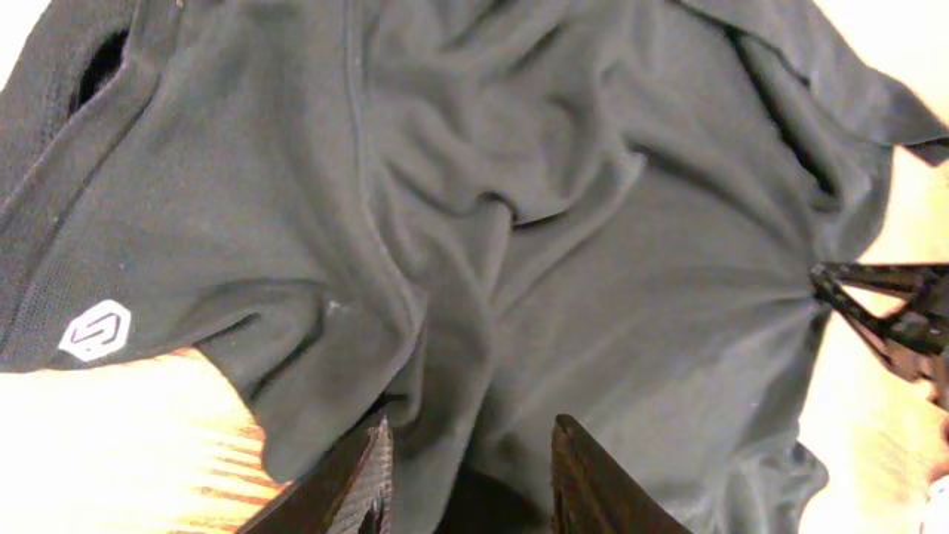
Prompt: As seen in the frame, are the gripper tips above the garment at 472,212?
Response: no

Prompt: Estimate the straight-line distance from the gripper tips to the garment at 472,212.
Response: about 14.4cm

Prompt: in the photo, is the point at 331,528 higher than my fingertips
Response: no

